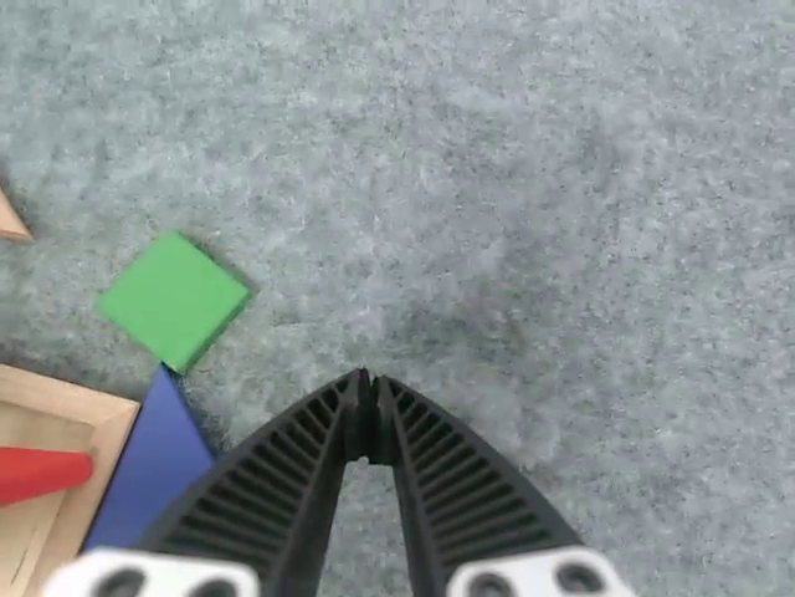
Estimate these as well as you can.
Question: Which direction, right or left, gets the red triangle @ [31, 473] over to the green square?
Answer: Right.

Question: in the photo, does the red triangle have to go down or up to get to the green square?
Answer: Up.

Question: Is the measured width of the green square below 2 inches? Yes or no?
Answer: Yes.

